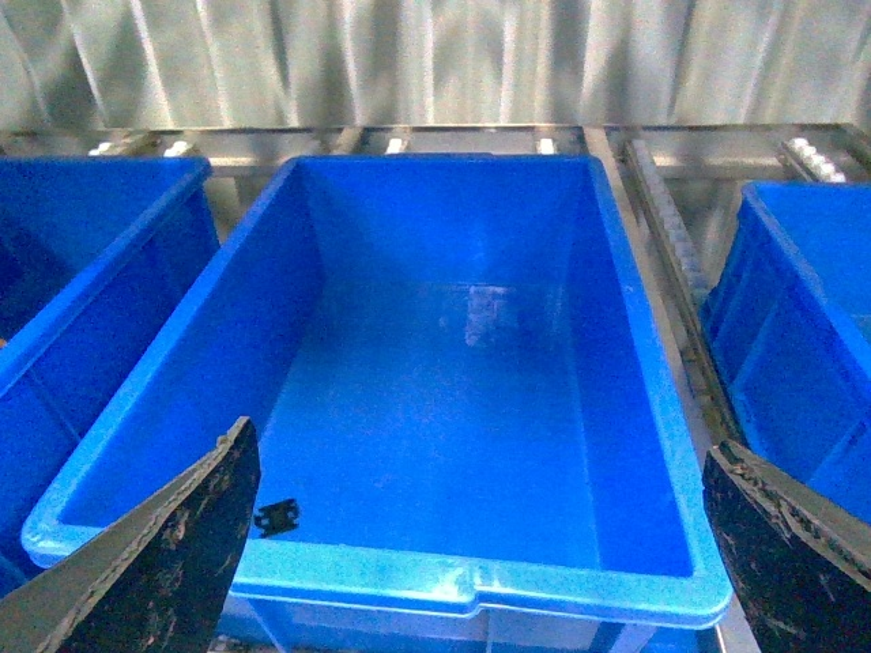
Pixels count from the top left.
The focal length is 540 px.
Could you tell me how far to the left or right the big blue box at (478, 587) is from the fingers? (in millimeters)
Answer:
10 mm right to line up with the big blue box at (478, 587).
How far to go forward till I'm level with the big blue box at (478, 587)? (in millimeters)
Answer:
Roughly 72 mm ahead of the tips.
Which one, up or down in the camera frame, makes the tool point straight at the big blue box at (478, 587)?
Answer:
Go down.
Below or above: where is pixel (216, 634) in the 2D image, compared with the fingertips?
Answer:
Pixel (216, 634) appears below the fingertips in the 2D image.
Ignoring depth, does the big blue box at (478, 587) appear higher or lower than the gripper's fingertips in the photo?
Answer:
In the photo, the big blue box at (478, 587) appears lower than the gripper's fingertips.
